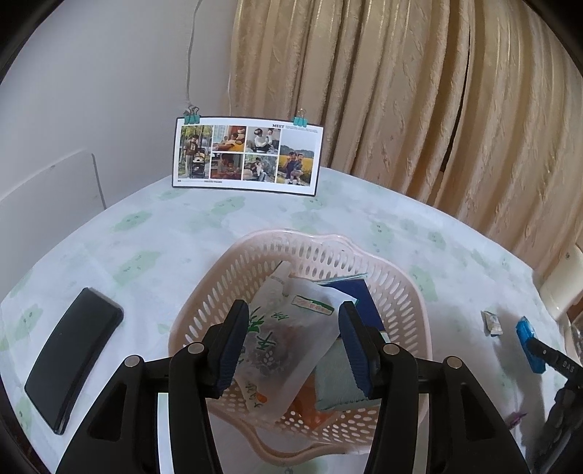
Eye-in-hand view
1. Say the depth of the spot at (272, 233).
0.199 metres
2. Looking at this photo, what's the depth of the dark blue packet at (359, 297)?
0.172 metres
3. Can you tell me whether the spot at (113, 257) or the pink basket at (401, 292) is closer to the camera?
the pink basket at (401, 292)
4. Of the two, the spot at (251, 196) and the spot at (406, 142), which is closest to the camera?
the spot at (251, 196)
